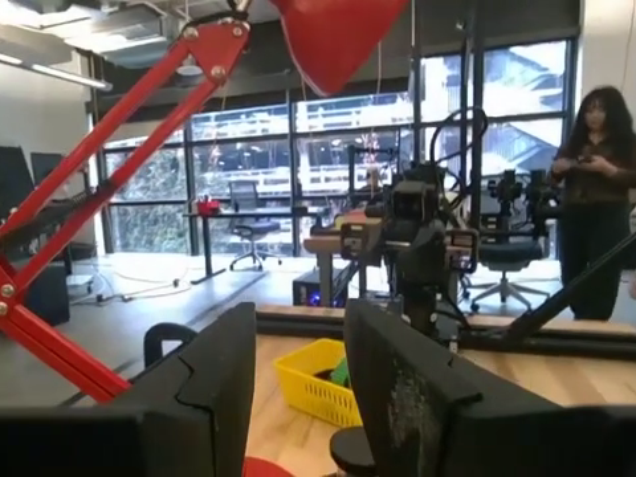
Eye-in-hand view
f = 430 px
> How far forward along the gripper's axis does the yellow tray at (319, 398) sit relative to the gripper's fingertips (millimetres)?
315
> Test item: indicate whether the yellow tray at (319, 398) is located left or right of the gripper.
right
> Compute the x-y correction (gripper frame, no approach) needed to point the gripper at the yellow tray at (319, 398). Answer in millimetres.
right by 53, down by 289
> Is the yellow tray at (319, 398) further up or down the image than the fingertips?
down
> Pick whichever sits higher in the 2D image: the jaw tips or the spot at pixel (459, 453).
the jaw tips
